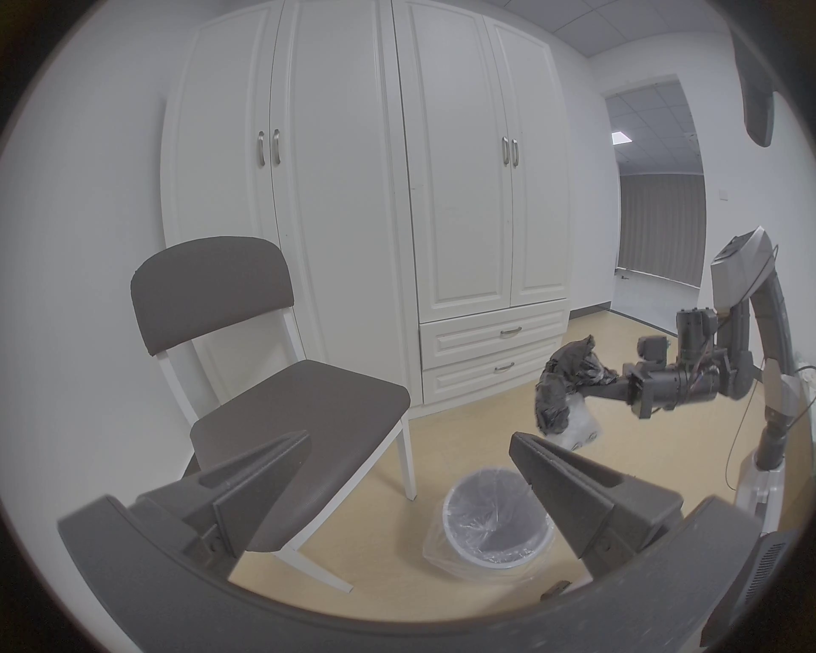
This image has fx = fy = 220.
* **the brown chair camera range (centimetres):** 37.0
